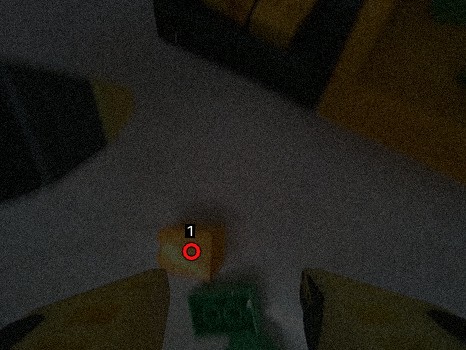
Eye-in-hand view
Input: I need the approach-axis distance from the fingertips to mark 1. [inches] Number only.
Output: 3.3
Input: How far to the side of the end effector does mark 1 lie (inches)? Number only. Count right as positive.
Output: -1.1
